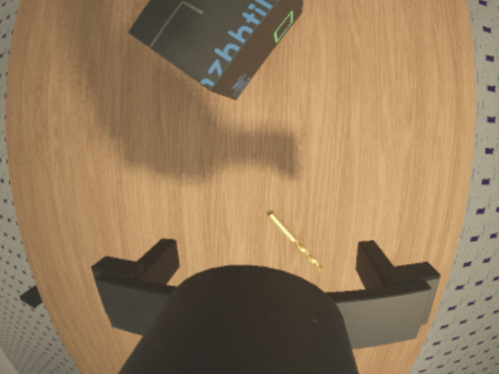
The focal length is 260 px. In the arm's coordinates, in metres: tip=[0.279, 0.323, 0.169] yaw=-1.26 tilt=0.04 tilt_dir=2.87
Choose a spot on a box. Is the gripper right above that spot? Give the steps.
Box: pixel (222, 10)
Spot straight below the gripper: (276, 199)
Offset right in the image ~ -0.024 m
Offset up in the image ~ 0.128 m
Image right, in the arm's axes = (cos(yaw), sin(yaw)) = (cos(-1.26), sin(-1.26)) = (0.306, -0.952)
Image up, in the arm's axes = (-sin(yaw), cos(yaw)) = (0.952, 0.306)
Move = offset right * image right + offset up * image up = -0.024 * (0.306, -0.952) + 0.128 * (0.952, 0.306) = (0.115, 0.062) m
New position = tip + move = (0.279, 0.323) + (0.115, 0.062) = (0.394, 0.385) m
Distance to move = sqrt(0.115**2 + 0.062**2) = 0.131 m
Lined up (within 0.02 m)? 0.131 >= 0.02, so no
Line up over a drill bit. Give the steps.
Drill bit: pixel (292, 239)
Spot straight below the gripper: (276, 199)
Offset right in the image ~ 0.014 m
Offset up in the image ~ -0.034 m
Image right, in the arm's axes = (cos(yaw), sin(yaw)) = (cos(-1.26), sin(-1.26)) = (0.306, -0.952)
Image up, in the arm's axes = (-sin(yaw), cos(yaw)) = (0.952, 0.306)
Move = offset right * image right + offset up * image up = 0.014 * (0.306, -0.952) + (-0.034) * (0.952, 0.306) = (-0.028, -0.024) m
New position = tip + move = (0.279, 0.323) + (-0.028, -0.024) = (0.251, 0.299) m
Distance to move = sqrt((-0.028)**2 + (-0.024)**2) = 0.037 m
Lined up already (within 0.02 m)? 0.037 >= 0.02, so no
